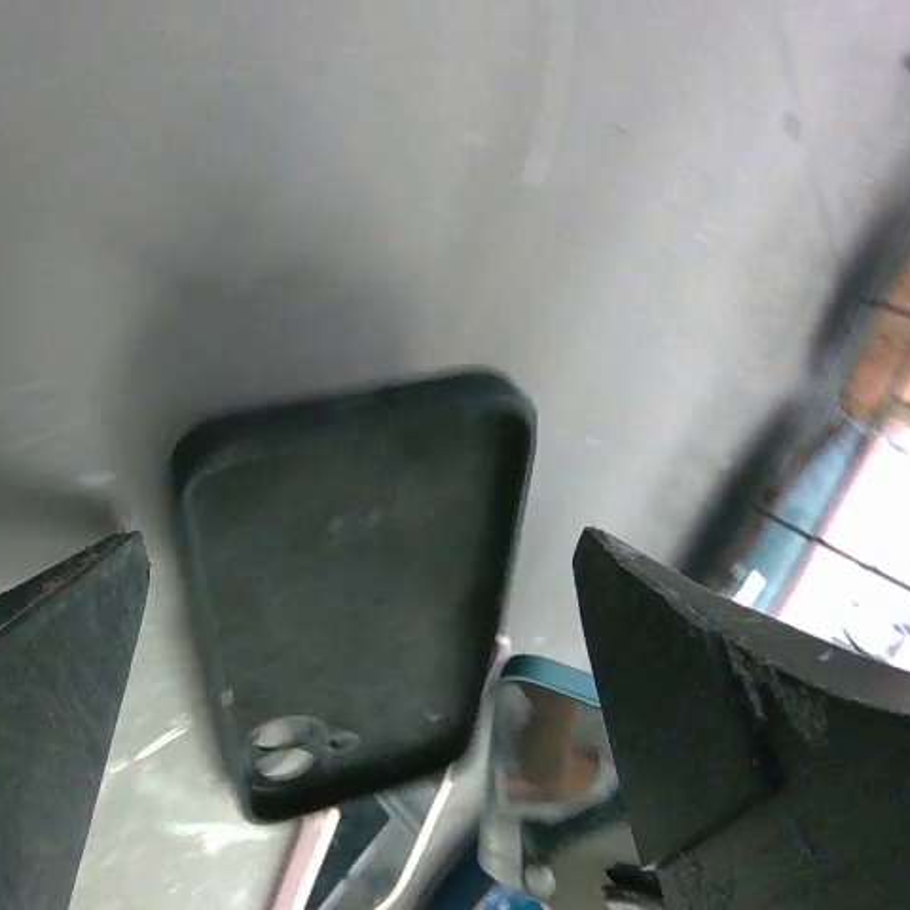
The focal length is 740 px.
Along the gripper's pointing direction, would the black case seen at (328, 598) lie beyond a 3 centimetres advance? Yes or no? no
